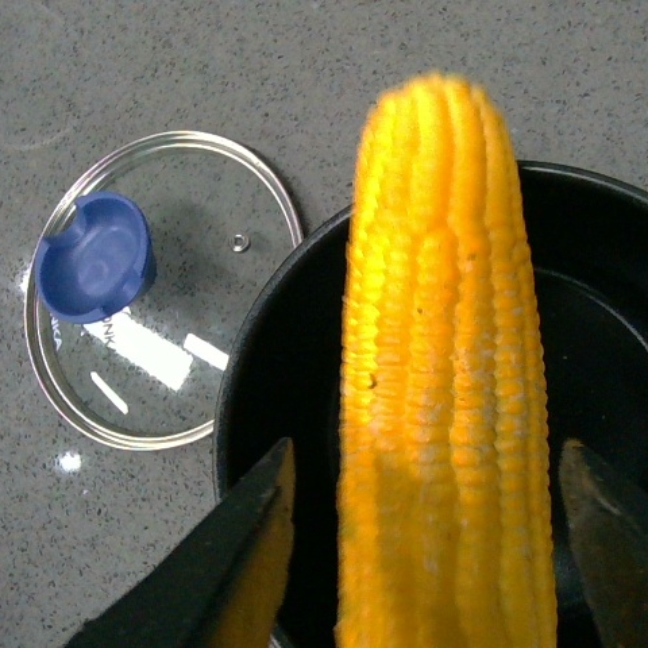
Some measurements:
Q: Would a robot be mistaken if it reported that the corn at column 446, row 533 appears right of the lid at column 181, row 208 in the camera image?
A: no
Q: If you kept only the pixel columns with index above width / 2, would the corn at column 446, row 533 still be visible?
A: yes
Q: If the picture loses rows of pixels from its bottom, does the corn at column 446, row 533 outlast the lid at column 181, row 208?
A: no
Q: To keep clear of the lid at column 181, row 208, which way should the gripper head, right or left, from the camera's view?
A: right
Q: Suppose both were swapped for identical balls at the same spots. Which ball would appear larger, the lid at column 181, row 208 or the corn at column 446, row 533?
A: the corn
